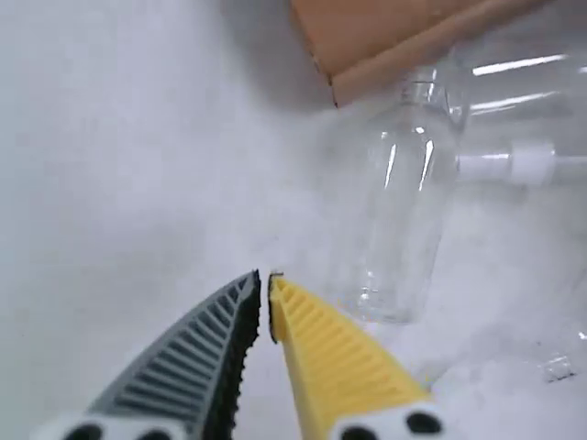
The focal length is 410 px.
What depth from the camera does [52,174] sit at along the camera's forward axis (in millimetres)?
255

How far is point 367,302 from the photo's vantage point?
0.229m

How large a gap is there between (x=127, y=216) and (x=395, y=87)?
0.559ft

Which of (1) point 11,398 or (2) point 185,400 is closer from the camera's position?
(2) point 185,400

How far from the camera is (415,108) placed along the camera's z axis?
0.714 feet

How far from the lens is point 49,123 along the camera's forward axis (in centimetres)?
25.5

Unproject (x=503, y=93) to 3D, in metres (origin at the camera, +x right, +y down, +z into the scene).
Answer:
(0.106, -0.066, 0.210)

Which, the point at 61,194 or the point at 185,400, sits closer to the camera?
the point at 185,400

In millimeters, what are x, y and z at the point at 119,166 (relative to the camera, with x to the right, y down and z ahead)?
(-103, -34, 247)

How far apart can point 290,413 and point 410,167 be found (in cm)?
15.7

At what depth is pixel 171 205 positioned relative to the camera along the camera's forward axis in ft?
0.798

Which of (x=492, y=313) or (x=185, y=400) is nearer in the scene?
(x=185, y=400)

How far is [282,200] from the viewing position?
232mm

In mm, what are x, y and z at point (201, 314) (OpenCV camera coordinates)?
(-24, 24, 109)

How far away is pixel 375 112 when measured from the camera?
0.222m

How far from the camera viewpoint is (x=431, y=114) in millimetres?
216

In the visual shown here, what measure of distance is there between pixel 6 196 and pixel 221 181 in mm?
142

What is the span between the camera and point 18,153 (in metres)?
0.259

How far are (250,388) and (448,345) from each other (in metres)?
0.116

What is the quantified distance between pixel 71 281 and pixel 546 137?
28.2 centimetres

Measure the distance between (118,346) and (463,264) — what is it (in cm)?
20.8
